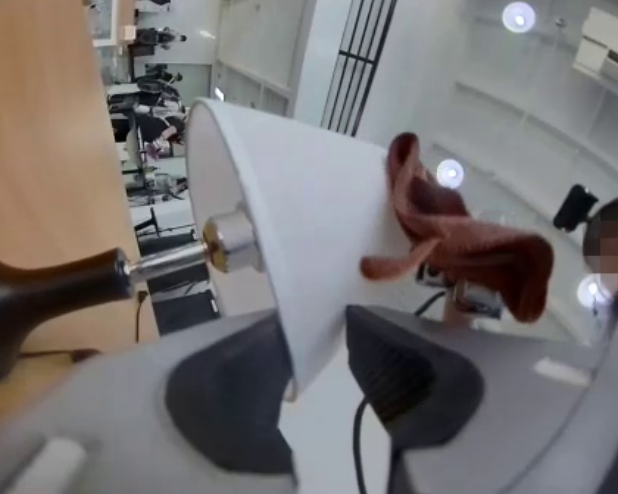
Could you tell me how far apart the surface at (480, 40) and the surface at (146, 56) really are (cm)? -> 777 cm.
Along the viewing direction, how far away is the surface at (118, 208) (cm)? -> 51 cm.
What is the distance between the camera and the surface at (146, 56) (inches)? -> 140 in.
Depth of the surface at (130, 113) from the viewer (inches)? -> 62 in.
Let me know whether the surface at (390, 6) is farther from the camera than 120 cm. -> Yes.
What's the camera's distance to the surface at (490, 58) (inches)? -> 94 in.
